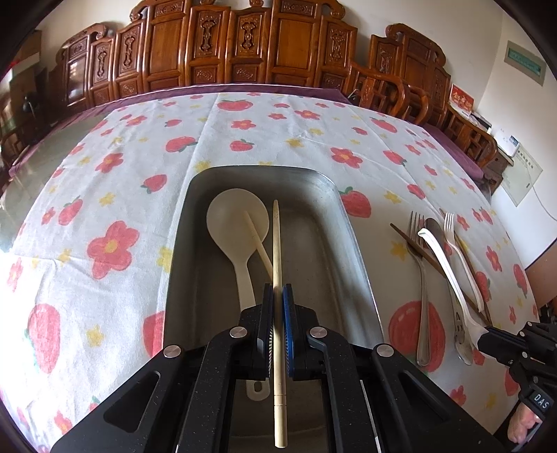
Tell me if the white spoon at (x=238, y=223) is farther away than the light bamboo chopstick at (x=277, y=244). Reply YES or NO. YES
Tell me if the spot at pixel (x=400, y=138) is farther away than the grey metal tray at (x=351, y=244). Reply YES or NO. YES
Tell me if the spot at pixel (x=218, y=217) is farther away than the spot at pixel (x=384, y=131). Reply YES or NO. NO
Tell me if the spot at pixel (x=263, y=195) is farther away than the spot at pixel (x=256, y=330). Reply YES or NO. YES
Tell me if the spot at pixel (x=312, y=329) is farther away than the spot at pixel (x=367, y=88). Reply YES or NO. NO
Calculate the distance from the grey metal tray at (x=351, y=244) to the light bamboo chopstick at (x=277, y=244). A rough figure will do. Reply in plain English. Somewhere around 52 millimeters.
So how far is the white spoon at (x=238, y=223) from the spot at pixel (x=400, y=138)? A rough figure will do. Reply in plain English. Close to 473 millimeters.
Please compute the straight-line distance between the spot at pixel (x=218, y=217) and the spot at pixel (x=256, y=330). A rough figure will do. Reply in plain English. The distance is about 115 millimeters.
